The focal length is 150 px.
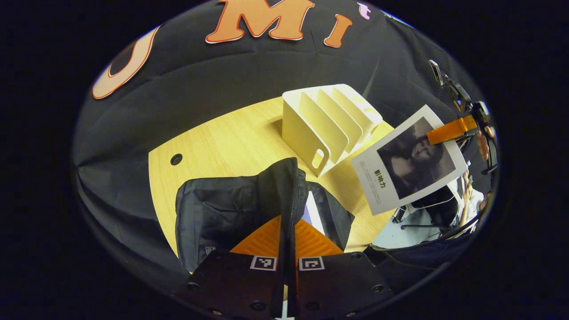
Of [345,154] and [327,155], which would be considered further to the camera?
[345,154]

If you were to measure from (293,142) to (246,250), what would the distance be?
0.432 meters

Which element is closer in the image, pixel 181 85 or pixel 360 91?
pixel 181 85

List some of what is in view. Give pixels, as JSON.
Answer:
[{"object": "seated person", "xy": [471, 202]}, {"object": "office chair", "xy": [433, 209]}]

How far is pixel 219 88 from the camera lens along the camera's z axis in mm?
438

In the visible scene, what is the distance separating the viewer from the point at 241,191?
36.4 centimetres

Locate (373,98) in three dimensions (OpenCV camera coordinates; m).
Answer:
(0.845, -0.691, 1.004)

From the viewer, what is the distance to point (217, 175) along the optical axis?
426 millimetres

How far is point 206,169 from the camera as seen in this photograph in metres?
0.435

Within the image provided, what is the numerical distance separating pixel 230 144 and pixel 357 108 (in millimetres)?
516

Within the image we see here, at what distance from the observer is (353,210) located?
1.258 ft

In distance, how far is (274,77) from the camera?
53.5 centimetres

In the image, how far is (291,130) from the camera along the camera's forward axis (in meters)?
0.447

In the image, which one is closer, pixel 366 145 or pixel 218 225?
pixel 218 225

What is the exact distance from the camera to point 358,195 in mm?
415

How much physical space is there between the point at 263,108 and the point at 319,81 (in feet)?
1.261

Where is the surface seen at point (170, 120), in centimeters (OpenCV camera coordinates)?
(-44.7, -19.2, 40.8)

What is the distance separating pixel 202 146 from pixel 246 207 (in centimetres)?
33.7
